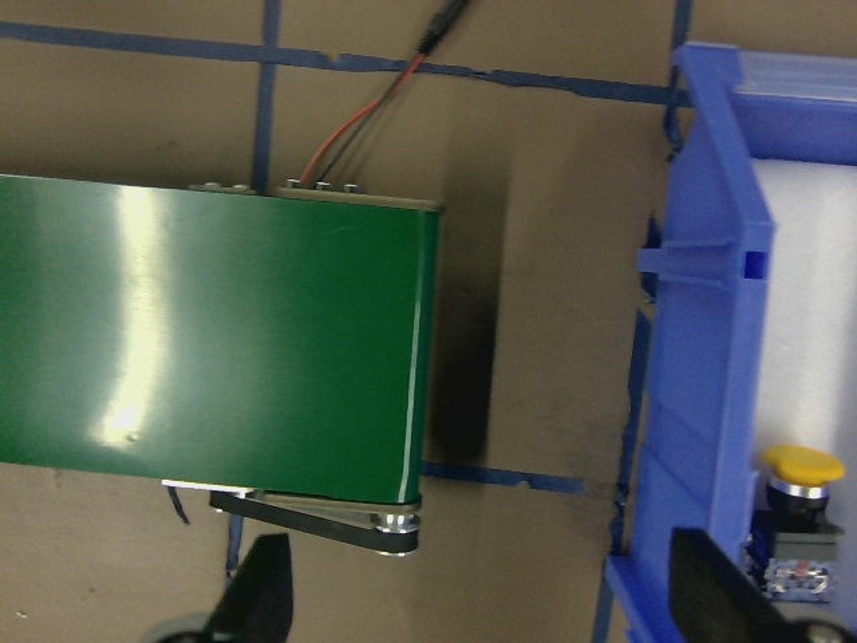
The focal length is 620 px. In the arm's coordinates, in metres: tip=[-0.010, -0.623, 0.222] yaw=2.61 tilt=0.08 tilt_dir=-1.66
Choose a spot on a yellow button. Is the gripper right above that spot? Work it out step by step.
Yellow button: at (798, 465)
Spot straight below the gripper: (464, 400)
Error right in the picture: about 0.173 m
Error up in the picture: about -0.027 m
Picture right, in the arm's axes = (cos(yaw), sin(yaw)) = (cos(2.61), sin(2.61)) = (-0.862, 0.507)
Picture up, in the arm's axes = (-sin(yaw), cos(yaw)) = (-0.507, -0.862)
Move = error right * picture right + error up * picture up = 0.173 * (-0.862, 0.507) + (-0.027) * (-0.507, -0.862) = (-0.135, 0.111) m
Target = tip + move = (-0.010, -0.623) + (-0.135, 0.111) = (-0.145, -0.512) m
Length of the move = sqrt((-0.135)^2 + 0.111^2) = 0.175 m
Lined up (within 0.02 m)? 0.175 >= 0.02, so no
